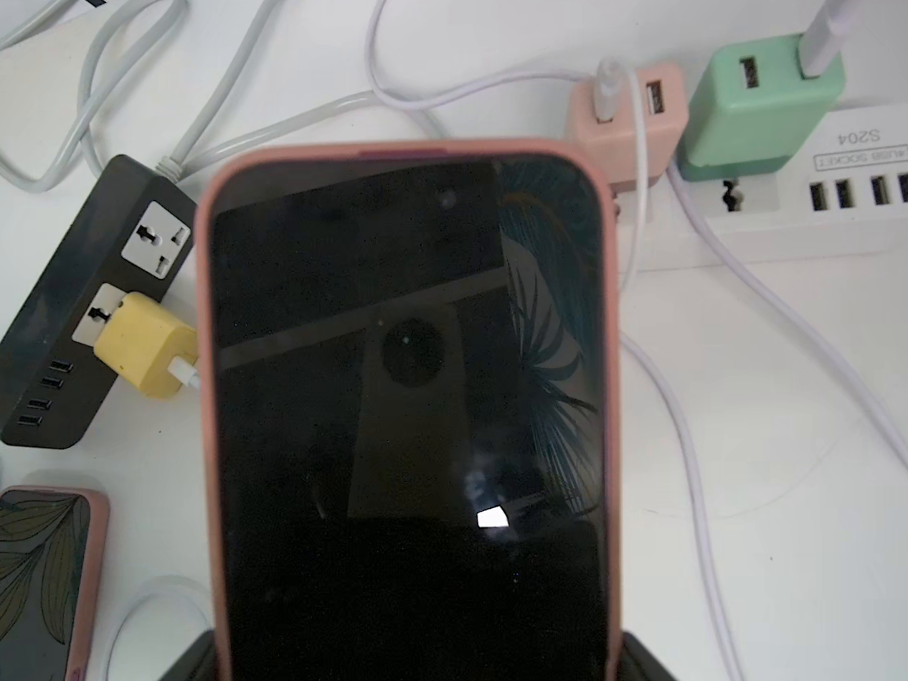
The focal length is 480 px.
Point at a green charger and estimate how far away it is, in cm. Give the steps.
Location: (750, 119)
Edges: (748, 41), (771, 172)
Span in pixels = √((771 - 748)² + (172 - 41)²) = 133 px
Real span ≈ 5.0 cm
Distance = focal length × real span / span in pixels = 480 × 5.0 / 133 = 18.0 cm
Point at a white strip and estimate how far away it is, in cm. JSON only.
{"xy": [797, 230], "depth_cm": 20.5}
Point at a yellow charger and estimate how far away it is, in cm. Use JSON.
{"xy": [144, 345], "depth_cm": 26.3}
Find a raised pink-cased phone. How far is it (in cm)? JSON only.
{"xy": [409, 478], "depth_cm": 8.2}
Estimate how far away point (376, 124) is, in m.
0.292
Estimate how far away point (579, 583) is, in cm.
8.4
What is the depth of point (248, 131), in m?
0.311
